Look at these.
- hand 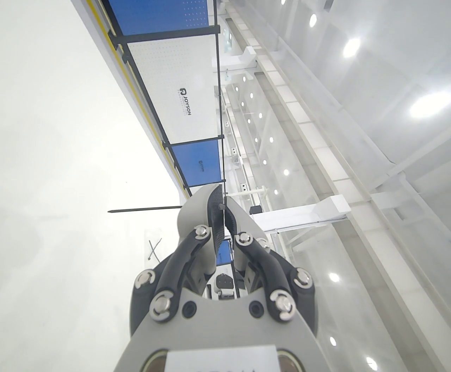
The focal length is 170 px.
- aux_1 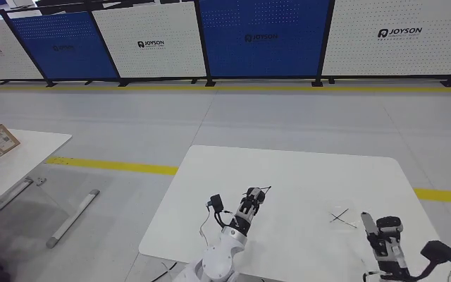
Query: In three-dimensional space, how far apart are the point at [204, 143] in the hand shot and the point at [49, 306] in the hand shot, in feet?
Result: Around 9.6 ft
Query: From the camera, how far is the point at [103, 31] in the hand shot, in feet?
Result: Around 4.5 ft
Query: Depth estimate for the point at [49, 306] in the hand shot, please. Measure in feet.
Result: Around 0.5 ft
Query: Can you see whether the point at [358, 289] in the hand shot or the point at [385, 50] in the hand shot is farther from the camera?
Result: The point at [358, 289] in the hand shot
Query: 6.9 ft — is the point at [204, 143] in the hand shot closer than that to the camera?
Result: No
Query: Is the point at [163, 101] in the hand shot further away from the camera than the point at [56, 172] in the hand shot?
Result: Yes
